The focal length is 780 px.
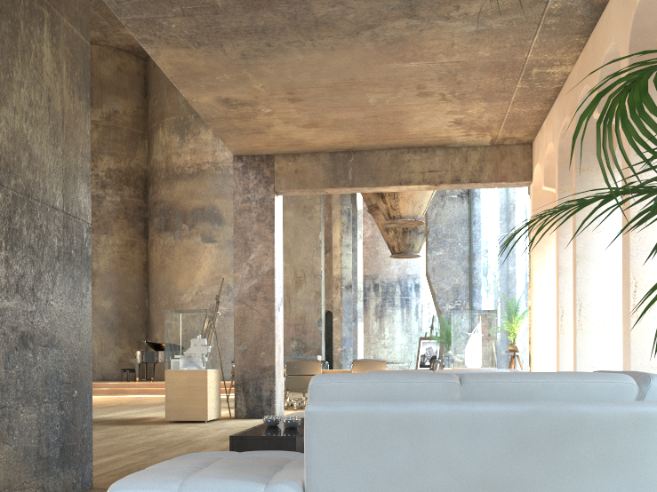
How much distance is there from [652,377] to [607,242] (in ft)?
19.4

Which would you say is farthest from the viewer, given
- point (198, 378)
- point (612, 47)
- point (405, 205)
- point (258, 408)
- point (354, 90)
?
point (405, 205)

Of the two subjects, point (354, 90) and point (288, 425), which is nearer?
point (288, 425)

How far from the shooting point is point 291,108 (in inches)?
383

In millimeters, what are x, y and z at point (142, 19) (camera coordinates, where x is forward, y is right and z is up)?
(7326, -1659, 1987)

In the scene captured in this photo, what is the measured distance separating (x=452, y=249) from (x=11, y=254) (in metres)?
14.4

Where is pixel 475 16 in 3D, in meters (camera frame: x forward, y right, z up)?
(7.37, 1.30, 2.00)

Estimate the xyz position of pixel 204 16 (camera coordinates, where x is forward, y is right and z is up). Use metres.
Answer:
(7.28, -1.09, 2.00)

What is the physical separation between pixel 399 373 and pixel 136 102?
87.5 ft

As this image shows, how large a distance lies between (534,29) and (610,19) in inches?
30.6

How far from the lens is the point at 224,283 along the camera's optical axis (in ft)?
83.0

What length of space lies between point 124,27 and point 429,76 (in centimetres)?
1949

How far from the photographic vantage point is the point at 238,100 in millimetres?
9431

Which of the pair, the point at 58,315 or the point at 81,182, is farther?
the point at 81,182

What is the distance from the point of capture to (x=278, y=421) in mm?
4751

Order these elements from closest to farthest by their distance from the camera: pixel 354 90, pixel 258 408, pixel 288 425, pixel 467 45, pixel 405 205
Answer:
pixel 288 425 < pixel 467 45 < pixel 354 90 < pixel 258 408 < pixel 405 205

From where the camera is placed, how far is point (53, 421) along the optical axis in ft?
13.7

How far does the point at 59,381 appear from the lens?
4.29 meters

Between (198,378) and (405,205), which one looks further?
(405,205)

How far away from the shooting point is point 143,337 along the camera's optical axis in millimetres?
26872

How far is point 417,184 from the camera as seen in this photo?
1140cm

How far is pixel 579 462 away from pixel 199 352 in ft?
73.5

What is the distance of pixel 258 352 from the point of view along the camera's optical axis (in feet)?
37.0
